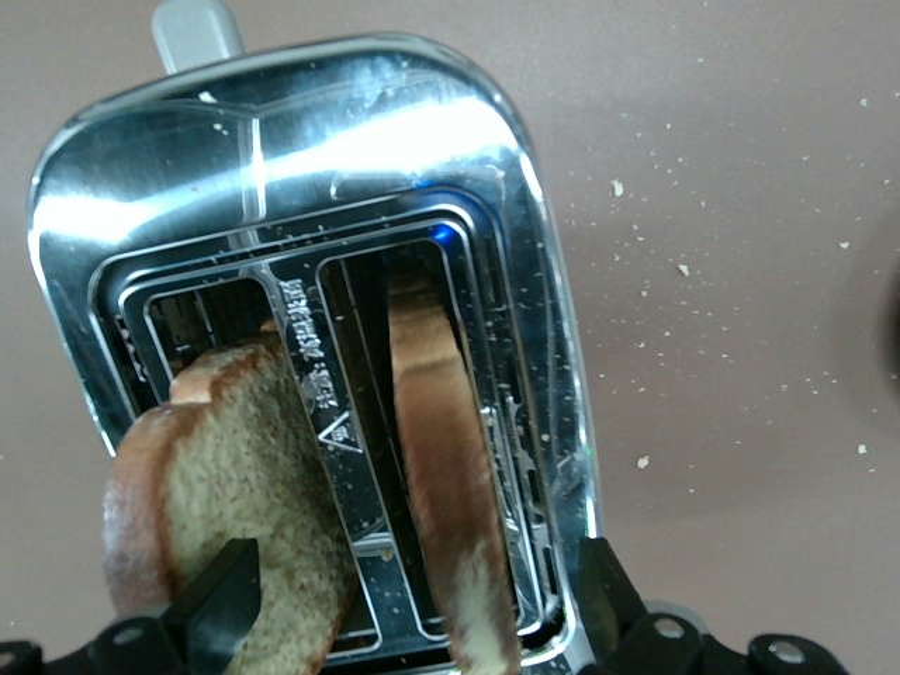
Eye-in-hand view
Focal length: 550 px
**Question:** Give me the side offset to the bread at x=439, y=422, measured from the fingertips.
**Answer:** right: 0.7 cm

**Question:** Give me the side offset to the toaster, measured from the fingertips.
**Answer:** left: 5.2 cm

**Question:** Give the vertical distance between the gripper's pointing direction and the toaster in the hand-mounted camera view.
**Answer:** up: 10.3 cm

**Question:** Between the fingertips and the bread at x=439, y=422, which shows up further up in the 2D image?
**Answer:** the bread at x=439, y=422

